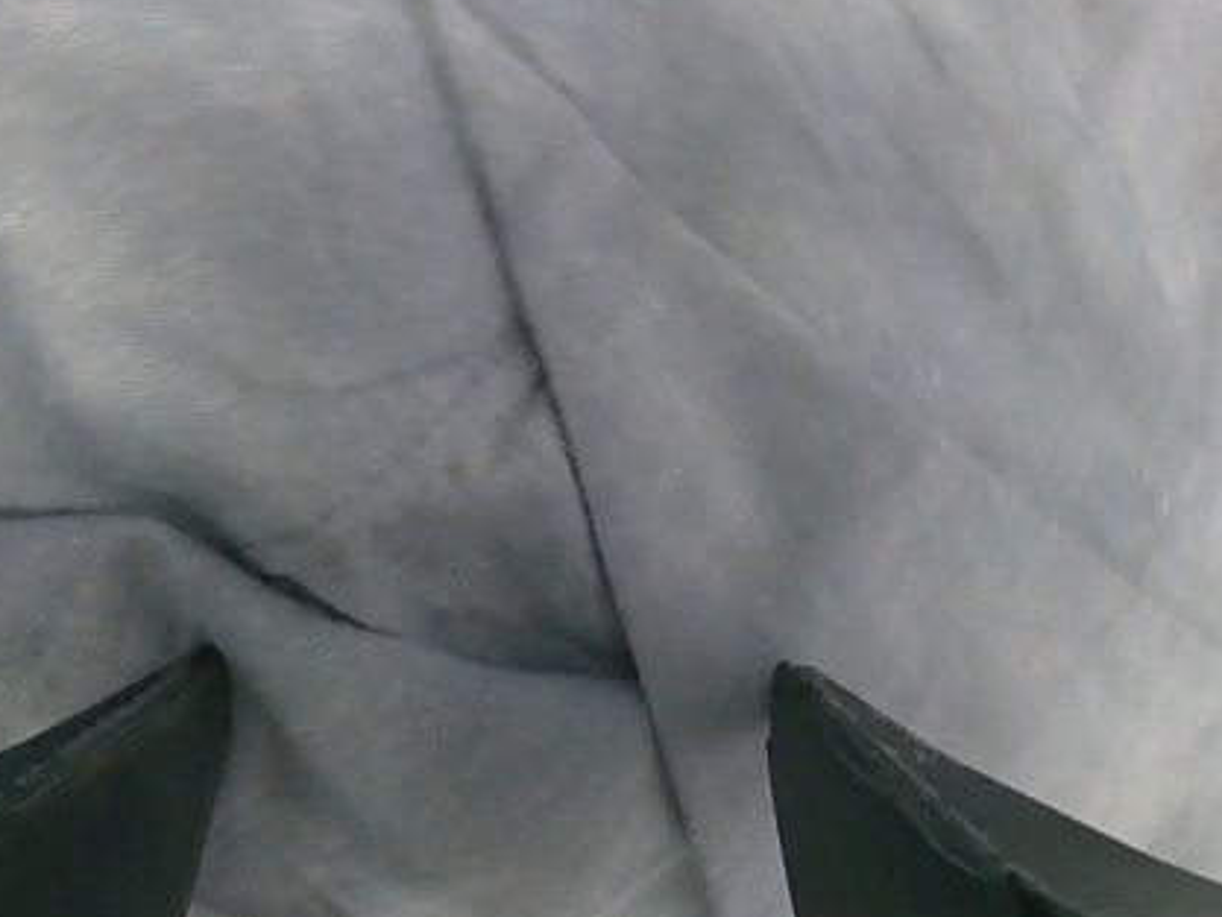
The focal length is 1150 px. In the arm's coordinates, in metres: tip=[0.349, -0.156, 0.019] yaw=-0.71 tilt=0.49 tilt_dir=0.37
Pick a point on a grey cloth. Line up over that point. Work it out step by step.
Grey cloth: pixel (520, 288)
Where the gripper would land: (491, 678)
Error right in the image ≈ 0.004 m
Error up in the image ≈ 0.050 m
Image right, in the arm's axes = (cos(yaw), sin(yaw)) = (cos(-0.71), sin(-0.71)) = (0.758, -0.652)
Image up, in the arm's axes = (-sin(yaw), cos(yaw)) = (0.652, 0.758)
Move = error right × image right + error up × image up = 0.004 × (0.758, -0.652) + 0.050 × (0.652, 0.758) = (0.036, 0.035) m
New position = tip + move = (0.349, -0.156) + (0.036, 0.035) = (0.385, -0.121) m
Distance to move = √(0.036² + 0.035²) = 0.050 m
Lined up already (within 0.02 m)? 0.050 ≥ 0.02, so no
